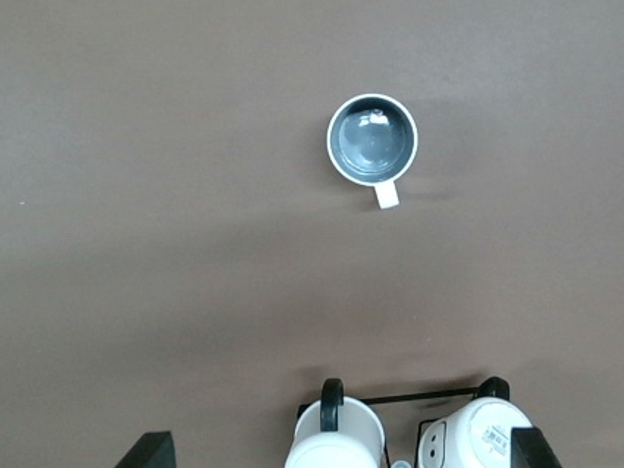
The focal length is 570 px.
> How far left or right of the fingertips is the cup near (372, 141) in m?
Probably 0.006m right.
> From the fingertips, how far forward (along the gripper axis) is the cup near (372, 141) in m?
0.426m in the pointing direction.
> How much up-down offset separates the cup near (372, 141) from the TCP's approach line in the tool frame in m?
0.103m up in the wrist view.
